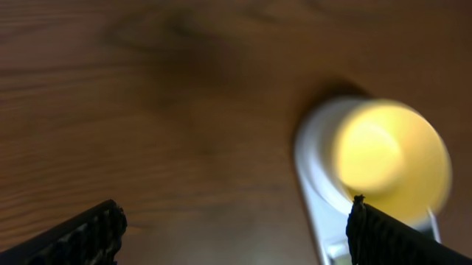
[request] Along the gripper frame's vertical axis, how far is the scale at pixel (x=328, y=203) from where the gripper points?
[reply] Down 12.8 cm
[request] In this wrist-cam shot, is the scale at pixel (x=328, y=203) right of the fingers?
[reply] Yes
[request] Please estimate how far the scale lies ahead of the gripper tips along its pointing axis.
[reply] 14.7 cm
